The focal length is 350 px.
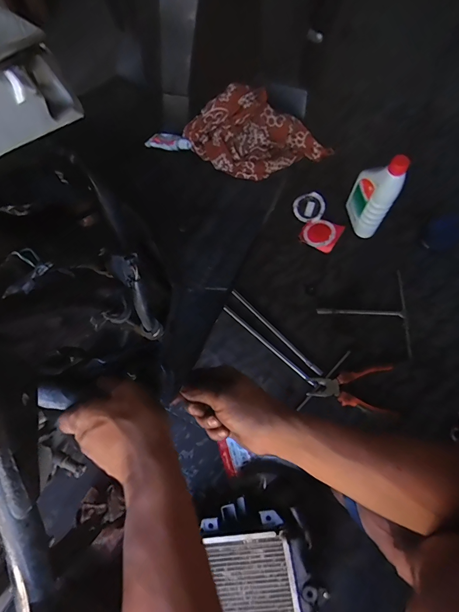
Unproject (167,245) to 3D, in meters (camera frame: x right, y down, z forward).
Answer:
(-0.071, -0.069, 0.396)

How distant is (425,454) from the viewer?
35.5cm

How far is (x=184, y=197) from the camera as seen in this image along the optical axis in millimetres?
448

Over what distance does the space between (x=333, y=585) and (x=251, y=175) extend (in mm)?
626

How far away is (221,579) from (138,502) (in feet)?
1.16

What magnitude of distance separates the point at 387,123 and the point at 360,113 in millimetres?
101

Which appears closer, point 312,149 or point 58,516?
point 312,149

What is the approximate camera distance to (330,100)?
3.087ft

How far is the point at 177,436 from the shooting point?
2.069ft

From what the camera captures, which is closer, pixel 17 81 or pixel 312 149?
pixel 17 81

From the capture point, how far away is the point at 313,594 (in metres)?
0.47

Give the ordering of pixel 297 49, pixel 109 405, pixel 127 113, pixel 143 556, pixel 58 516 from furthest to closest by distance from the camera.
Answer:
pixel 58 516
pixel 127 113
pixel 297 49
pixel 109 405
pixel 143 556

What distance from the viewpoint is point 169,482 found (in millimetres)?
257

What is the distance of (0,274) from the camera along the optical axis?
0.19 meters

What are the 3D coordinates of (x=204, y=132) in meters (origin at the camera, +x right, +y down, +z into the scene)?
(-0.033, -0.230, 0.462)

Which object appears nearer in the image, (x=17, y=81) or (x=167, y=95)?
(x=17, y=81)

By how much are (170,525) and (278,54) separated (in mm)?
556

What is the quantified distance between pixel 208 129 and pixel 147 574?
46.8 centimetres

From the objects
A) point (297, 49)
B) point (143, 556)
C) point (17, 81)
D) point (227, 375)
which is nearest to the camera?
point (17, 81)

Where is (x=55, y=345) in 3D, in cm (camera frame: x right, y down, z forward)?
(-10.7, 2.5, 21.5)

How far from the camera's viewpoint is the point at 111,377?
0.34 meters

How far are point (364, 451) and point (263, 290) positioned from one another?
415 millimetres

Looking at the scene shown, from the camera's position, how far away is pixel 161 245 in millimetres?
392
